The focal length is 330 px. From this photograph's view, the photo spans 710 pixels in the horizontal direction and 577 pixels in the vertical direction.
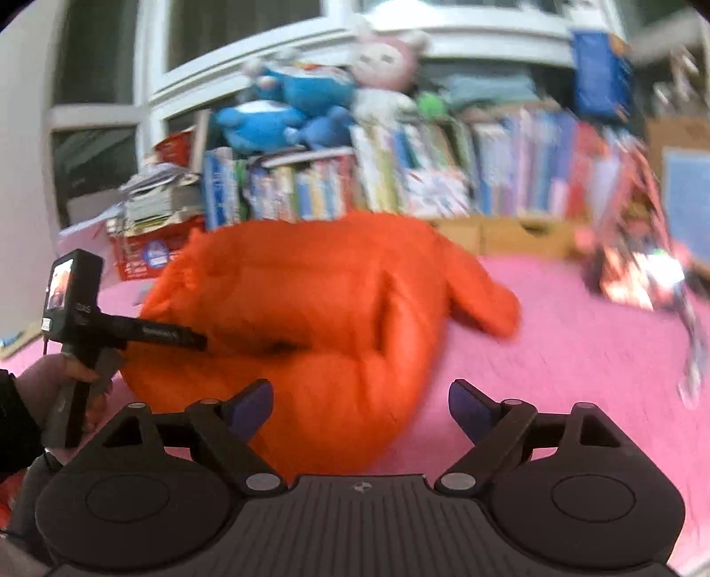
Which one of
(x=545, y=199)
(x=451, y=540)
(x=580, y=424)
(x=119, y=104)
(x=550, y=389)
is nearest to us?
(x=451, y=540)

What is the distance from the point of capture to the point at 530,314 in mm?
394

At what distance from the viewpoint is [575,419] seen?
0.076 metres

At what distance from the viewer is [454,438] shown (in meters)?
0.220

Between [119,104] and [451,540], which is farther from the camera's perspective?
[119,104]

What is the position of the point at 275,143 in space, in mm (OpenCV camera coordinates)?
(-191, -360, 656)

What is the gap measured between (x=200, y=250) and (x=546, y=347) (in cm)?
39.2

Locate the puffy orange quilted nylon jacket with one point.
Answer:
(311,311)

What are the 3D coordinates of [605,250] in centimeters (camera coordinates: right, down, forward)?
(37.8, -8.7, 41.0)

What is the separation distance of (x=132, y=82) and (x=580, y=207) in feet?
4.521

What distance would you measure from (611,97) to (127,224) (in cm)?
115.5

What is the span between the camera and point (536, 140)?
54.4 cm

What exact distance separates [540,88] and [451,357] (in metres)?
0.759

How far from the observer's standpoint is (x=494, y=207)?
60.5 cm

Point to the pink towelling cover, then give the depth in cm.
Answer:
(555, 346), 31.5 cm

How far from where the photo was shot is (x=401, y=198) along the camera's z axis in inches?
26.90

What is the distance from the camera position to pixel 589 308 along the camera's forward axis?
1.275ft

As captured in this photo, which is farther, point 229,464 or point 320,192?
point 320,192

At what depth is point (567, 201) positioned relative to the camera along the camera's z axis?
0.574 metres
